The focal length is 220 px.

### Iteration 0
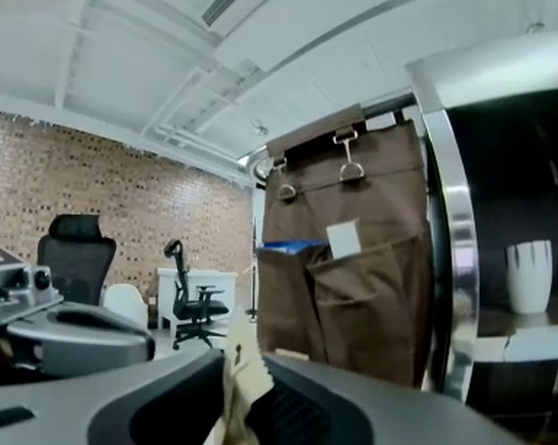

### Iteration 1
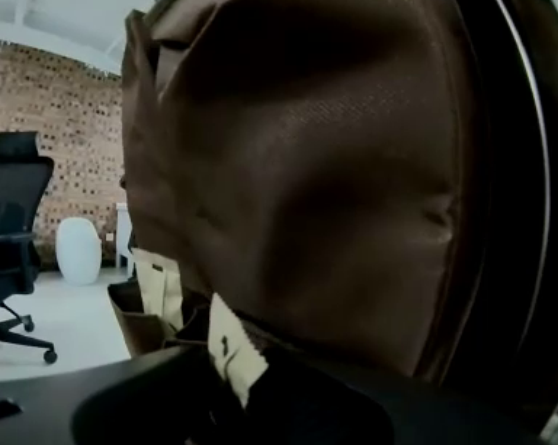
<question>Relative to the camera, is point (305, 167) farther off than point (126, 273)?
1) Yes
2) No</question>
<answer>2</answer>
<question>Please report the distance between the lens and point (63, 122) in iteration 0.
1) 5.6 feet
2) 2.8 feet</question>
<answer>1</answer>
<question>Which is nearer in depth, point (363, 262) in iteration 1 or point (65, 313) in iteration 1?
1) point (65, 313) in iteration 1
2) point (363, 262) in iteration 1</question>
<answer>2</answer>
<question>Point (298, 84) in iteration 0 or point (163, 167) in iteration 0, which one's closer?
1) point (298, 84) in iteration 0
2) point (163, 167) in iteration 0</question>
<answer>1</answer>
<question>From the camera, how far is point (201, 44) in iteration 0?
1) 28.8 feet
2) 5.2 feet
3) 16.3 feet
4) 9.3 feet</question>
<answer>2</answer>
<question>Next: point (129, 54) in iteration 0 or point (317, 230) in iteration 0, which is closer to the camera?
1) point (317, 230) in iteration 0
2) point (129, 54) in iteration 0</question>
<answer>1</answer>
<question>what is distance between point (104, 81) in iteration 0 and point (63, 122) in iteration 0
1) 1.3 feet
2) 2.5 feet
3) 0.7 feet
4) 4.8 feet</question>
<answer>2</answer>
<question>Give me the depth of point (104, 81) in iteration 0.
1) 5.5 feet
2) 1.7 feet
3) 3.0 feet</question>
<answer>1</answer>
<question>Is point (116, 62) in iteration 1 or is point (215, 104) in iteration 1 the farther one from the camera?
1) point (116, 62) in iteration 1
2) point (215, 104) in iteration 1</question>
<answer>1</answer>
